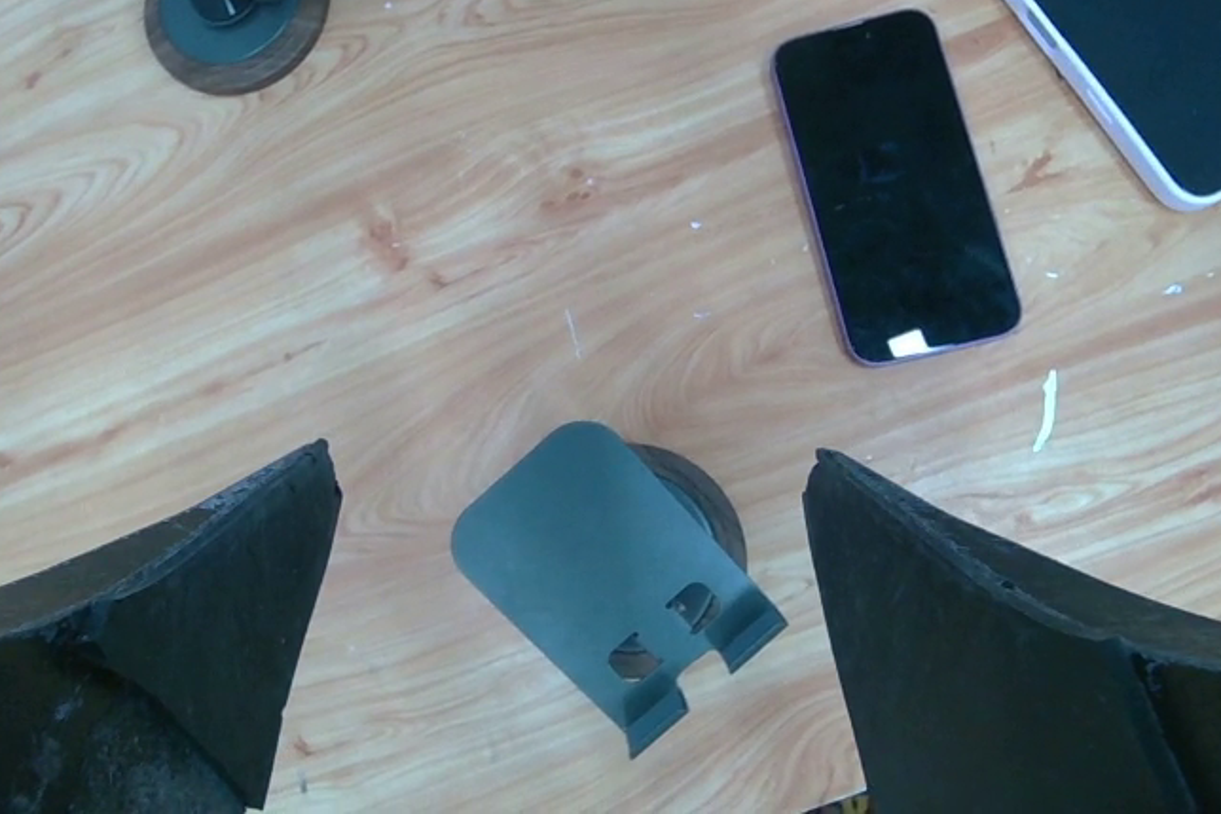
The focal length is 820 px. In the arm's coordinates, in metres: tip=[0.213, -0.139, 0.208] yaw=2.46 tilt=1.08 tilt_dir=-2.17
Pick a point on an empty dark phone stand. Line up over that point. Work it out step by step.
Empty dark phone stand: at (615, 577)
Spot straight below the gripper: (621, 488)
Error right in the image ≈ -0.002 m
Error up in the image ≈ -0.029 m
Image right, in the arm's axes = (cos(yaw), sin(yaw)) = (cos(2.46), sin(2.46)) = (-0.777, 0.630)
Image up, in the arm's axes = (-sin(yaw), cos(yaw)) = (-0.630, -0.777)
Move = error right × image right + error up × image up = -0.002 × (-0.777, 0.630) + (-0.029) × (-0.630, -0.777) = (0.020, 0.021) m
Target = tip + move = (0.213, -0.139) + (0.020, 0.021) = (0.233, -0.118) m
Distance to move = √(0.020² + 0.021²) = 0.029 m
Lined up before the move (within 0.02 m)? 0.029 ≥ 0.02, so no
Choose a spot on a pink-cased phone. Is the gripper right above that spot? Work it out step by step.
Pink-cased phone: at (1159, 38)
Spot straight below the gripper: (621, 488)
Error right in the image ≈ 0.216 m
Error up in the image ≈ 0.186 m
Image right, in the arm's axes = (cos(yaw), sin(yaw)) = (cos(2.46), sin(2.46)) = (-0.777, 0.630)
Image up, in the arm's axes = (-sin(yaw), cos(yaw)) = (-0.630, -0.777)
Move = error right × image right + error up × image up = 0.216 × (-0.777, 0.630) + 0.186 × (-0.630, -0.777) = (-0.285, -0.008) m
Target = tip + move = (0.213, -0.139) + (-0.285, -0.008) = (-0.072, -0.147) m
Distance to move = √((-0.285)² + (-0.008)²) = 0.285 m
Lined up (within 0.02 m)? 0.285 ≥ 0.02, so no
